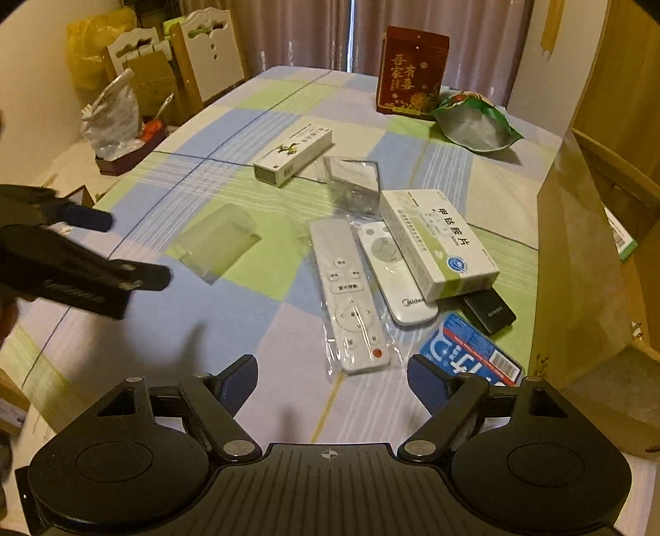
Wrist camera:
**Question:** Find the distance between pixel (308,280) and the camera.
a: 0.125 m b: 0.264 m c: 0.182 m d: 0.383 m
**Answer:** b

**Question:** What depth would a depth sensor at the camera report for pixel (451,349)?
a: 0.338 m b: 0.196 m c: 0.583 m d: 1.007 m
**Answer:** b

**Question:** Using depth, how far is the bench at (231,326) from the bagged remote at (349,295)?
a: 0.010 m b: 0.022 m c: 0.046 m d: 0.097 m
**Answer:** d

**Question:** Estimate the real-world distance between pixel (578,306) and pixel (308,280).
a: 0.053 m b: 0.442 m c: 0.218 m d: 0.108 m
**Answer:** c

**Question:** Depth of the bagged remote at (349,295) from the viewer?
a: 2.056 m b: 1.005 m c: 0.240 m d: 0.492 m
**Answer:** c

